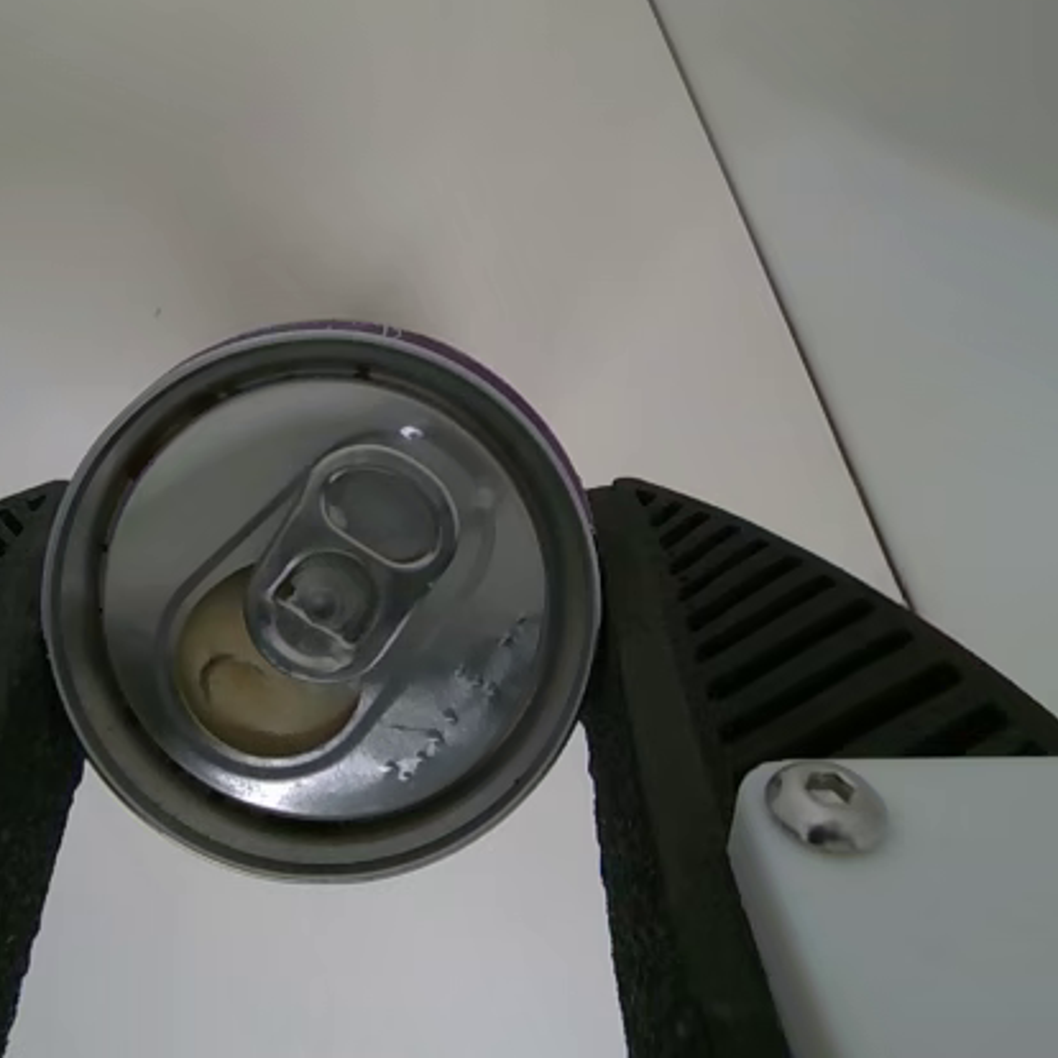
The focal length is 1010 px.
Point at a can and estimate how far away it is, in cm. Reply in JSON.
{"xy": [320, 604], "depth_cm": 9.4}
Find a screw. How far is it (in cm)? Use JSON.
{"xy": [842, 801], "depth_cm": 6.6}
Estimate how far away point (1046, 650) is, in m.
0.26
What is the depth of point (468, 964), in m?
0.26
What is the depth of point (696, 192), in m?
0.26
